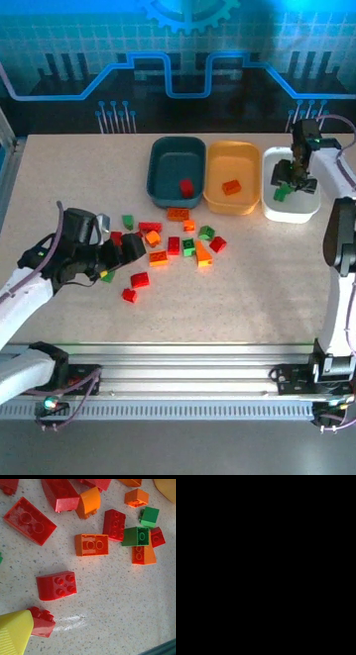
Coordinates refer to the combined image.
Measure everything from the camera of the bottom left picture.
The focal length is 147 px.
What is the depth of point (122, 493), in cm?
27.0
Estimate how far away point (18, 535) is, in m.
0.178
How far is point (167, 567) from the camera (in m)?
0.381
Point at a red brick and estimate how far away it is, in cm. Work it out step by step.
Location: (42, 622)
Edge pixels: (40, 609), (44, 636)
Size in the image = sqrt((44 - 40)^2 + (636 - 609)^2) = 27 px
True size: about 3.4 cm
Distance from the camera = focal length * true size / size in the image = 147 * 3.4 / 27 = 18.5 cm
